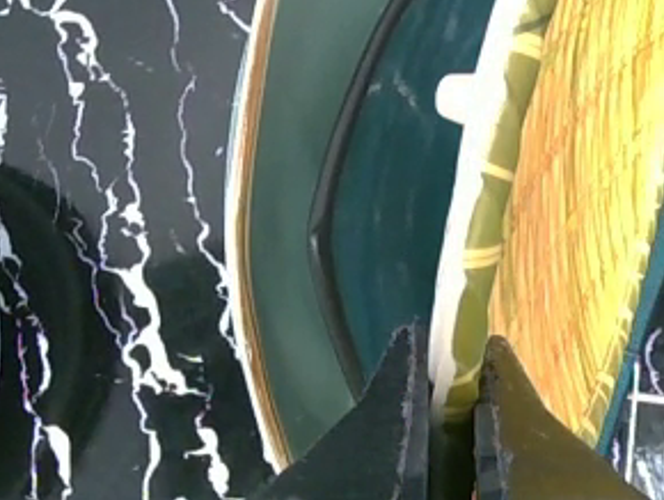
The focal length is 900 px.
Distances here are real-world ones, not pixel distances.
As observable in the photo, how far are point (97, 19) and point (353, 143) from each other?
29.9 centimetres

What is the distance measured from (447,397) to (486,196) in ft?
0.094

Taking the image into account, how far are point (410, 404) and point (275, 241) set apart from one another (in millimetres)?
89

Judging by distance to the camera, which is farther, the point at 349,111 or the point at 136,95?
the point at 136,95

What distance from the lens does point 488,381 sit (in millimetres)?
119

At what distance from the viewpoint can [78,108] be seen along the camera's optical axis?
44.4 centimetres

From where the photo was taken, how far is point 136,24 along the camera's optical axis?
1.451ft

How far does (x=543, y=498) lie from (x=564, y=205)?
0.132 m

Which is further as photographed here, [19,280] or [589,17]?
[19,280]

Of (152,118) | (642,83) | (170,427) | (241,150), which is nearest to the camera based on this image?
(241,150)

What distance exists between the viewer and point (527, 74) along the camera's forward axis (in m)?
0.122

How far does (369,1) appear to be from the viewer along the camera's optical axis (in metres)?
0.212

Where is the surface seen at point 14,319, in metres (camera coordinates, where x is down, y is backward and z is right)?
(0.032, -0.436, -0.143)

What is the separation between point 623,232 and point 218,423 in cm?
22.3

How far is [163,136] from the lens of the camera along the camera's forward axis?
42.8 cm

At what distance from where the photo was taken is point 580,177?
21.0 centimetres

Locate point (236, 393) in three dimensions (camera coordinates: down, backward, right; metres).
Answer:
(0.062, -0.399, -0.040)

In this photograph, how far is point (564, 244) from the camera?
0.207 m

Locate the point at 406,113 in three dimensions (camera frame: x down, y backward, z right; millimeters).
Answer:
(-31, -203, 17)

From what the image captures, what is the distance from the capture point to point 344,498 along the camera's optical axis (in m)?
0.082

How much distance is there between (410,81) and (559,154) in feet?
0.124

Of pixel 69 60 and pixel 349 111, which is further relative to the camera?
pixel 69 60

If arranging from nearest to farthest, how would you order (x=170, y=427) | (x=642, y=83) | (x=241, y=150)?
(x=241, y=150), (x=642, y=83), (x=170, y=427)
